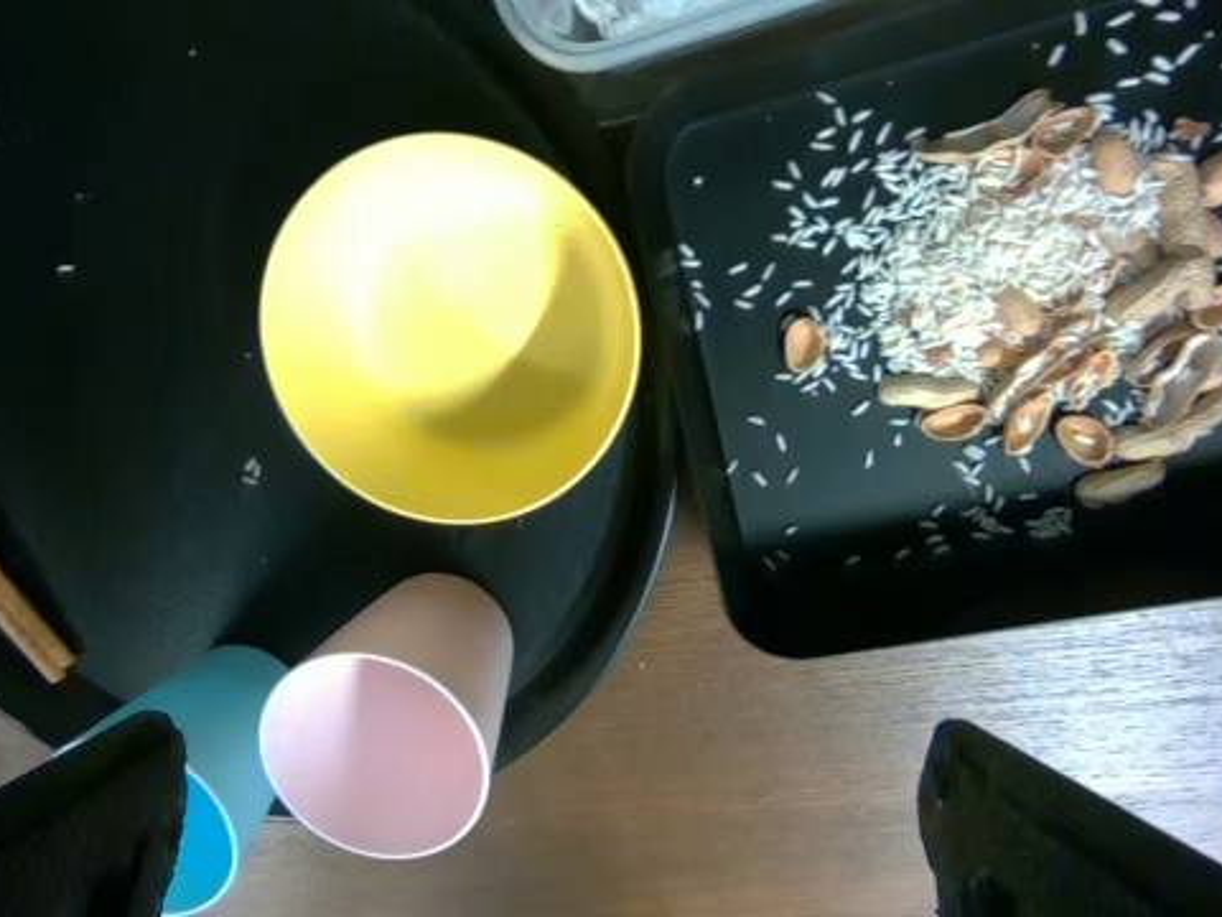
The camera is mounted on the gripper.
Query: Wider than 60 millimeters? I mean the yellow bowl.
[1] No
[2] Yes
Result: 2
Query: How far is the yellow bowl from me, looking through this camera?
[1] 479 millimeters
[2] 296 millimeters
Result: 2
